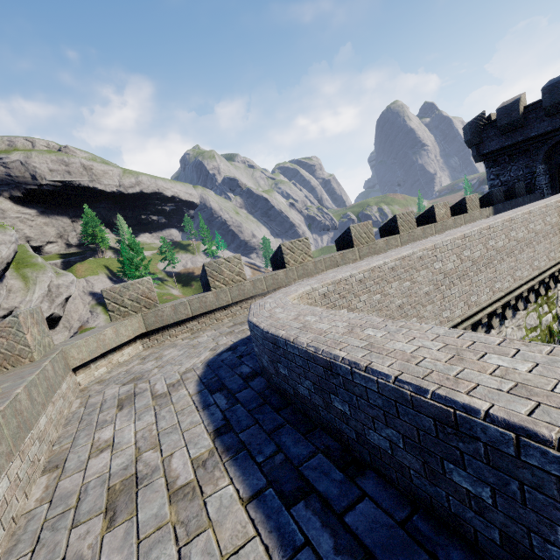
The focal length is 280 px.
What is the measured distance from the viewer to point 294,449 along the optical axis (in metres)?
2.91

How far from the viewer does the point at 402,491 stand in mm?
2164

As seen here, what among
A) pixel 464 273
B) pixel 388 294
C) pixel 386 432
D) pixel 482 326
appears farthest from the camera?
pixel 482 326

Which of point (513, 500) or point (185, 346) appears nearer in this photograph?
point (513, 500)

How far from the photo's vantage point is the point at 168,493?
2787 millimetres

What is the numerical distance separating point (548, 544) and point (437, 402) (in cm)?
71

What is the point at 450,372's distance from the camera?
1.85 meters

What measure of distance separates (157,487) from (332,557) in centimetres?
189

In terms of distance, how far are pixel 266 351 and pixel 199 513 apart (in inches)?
74.1

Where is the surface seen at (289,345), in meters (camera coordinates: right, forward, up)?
(0.11, 3.22, -0.75)

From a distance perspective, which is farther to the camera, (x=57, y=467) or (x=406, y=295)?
(x=406, y=295)

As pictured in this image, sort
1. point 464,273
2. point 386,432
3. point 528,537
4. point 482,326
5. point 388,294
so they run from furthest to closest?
1. point 482,326
2. point 464,273
3. point 388,294
4. point 386,432
5. point 528,537

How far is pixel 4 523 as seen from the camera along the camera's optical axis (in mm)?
2682

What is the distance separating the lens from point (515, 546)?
1472 millimetres

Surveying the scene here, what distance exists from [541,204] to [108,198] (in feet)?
273

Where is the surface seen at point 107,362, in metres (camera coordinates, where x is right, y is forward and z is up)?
(-4.40, 7.12, -2.10)

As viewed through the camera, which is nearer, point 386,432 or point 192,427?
point 386,432

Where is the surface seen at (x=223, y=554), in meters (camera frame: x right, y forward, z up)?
(-0.42, 2.09, -2.04)

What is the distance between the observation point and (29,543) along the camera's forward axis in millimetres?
2562

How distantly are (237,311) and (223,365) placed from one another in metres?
4.06

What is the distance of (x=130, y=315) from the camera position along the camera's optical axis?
27.3ft

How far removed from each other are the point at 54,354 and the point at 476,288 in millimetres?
11375

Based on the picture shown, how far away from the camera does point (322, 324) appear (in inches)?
135
